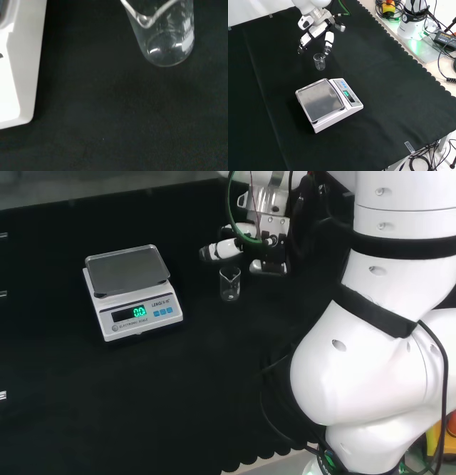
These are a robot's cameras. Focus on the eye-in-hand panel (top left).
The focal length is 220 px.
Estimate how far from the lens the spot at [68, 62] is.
25.2 cm
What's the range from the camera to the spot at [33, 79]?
24.1 cm
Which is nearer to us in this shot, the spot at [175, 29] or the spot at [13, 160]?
the spot at [175, 29]
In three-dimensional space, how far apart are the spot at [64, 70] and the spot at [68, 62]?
1.1 cm
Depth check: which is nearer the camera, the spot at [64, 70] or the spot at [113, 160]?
the spot at [113, 160]
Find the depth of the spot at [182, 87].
19.4 cm
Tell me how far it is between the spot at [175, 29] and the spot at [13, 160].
19.3 cm
